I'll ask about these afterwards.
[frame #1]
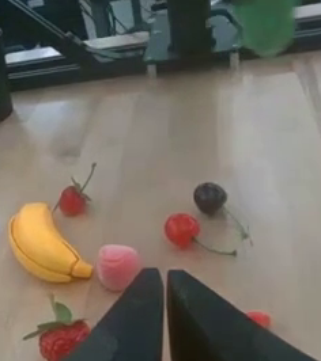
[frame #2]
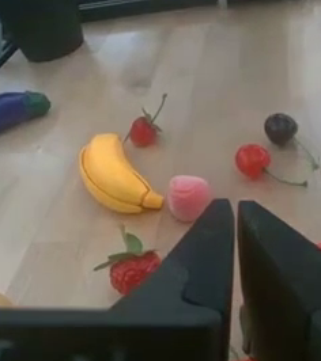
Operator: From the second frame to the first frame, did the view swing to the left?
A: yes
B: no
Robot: B
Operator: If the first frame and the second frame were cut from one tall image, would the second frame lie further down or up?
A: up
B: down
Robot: B
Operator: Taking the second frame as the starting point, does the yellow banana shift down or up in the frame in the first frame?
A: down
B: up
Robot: A
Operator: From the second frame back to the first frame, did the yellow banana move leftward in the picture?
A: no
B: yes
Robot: B
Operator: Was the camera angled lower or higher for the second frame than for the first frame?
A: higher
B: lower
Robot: B
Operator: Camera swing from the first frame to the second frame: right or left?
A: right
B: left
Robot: B
